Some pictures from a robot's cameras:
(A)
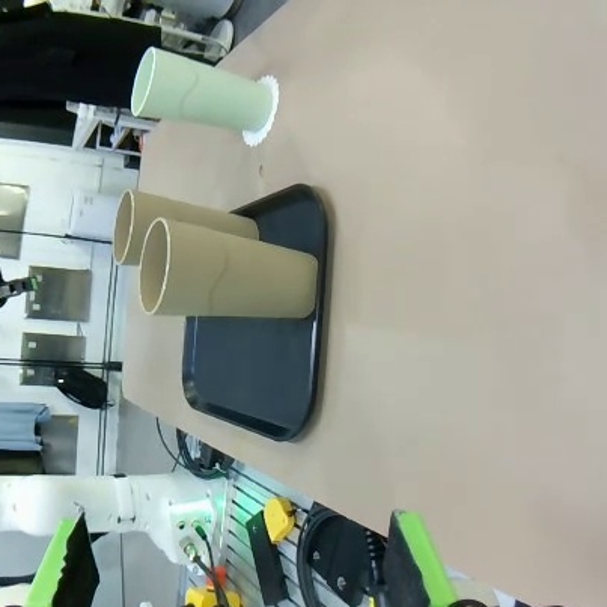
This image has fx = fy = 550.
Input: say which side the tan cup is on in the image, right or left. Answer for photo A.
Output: Left.
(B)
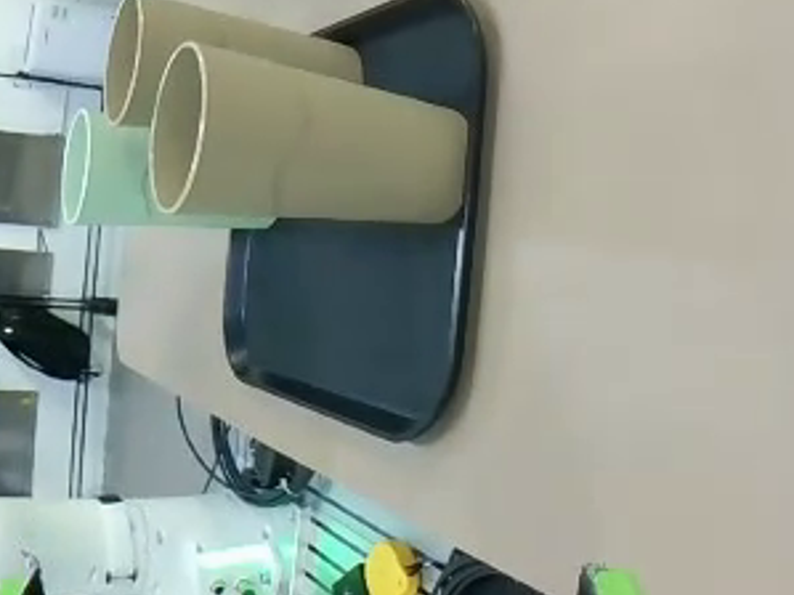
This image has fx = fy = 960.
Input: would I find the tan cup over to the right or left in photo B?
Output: Left.
